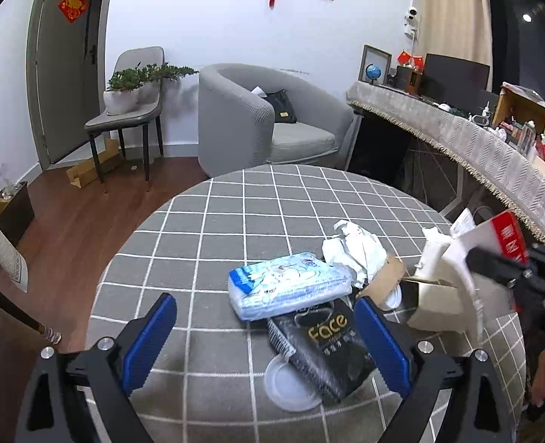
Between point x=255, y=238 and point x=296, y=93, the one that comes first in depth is point x=255, y=238.
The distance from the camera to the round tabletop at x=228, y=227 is 0.224 m.
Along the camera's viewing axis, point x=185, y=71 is 1.054 m out.
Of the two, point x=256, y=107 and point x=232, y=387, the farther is point x=256, y=107.
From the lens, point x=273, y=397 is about 0.109 m away.
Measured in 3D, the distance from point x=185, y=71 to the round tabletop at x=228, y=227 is 1.279 m.
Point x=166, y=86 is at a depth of 1.210 m.
